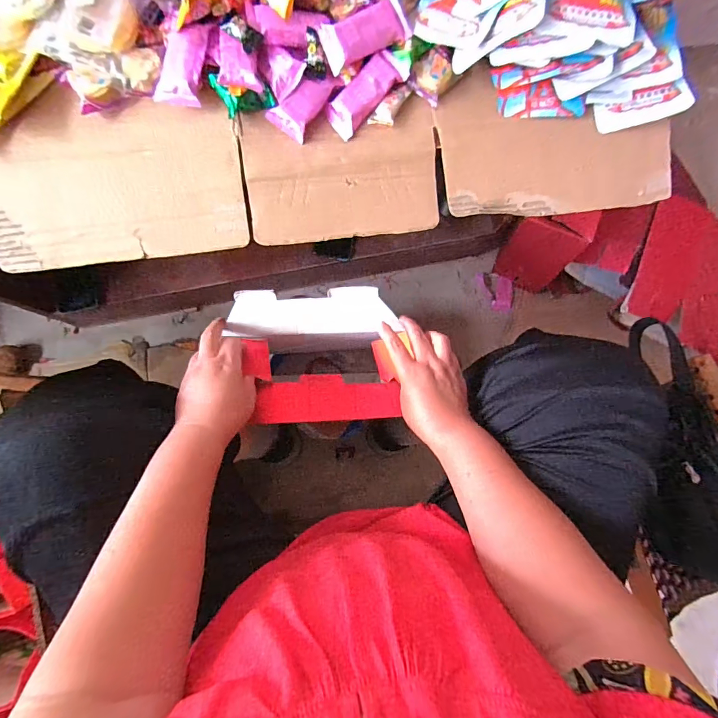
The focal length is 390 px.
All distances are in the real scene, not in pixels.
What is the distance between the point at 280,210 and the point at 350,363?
325 mm

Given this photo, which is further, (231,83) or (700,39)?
(700,39)

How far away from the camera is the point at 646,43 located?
41.7 centimetres

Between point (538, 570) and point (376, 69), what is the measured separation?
1.716 ft

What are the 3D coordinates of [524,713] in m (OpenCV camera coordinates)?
(0.087, 0.186, 0.205)

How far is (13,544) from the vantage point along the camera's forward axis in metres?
0.35

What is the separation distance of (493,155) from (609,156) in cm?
14.5

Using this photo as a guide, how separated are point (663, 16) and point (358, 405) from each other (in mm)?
572

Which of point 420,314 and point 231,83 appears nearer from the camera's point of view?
point 231,83

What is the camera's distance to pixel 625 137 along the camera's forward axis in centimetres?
46.5

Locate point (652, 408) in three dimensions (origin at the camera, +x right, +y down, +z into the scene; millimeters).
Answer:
(299, 51, 397)

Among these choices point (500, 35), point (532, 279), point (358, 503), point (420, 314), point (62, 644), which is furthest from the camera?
point (420, 314)

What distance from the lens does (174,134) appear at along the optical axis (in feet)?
1.39

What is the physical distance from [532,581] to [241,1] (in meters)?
0.62

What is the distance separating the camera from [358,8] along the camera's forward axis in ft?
1.37

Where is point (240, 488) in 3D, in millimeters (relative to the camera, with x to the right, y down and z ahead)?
(-196, 214, 646)

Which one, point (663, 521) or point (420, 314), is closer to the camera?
point (663, 521)

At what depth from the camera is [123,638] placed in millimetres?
278

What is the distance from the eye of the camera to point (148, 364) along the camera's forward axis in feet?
2.80

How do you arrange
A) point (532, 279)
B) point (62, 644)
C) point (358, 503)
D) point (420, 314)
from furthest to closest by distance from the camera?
point (420, 314)
point (532, 279)
point (358, 503)
point (62, 644)

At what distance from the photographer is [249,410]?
46.1cm

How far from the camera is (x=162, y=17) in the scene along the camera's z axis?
417 mm

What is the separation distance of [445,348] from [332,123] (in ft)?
0.95
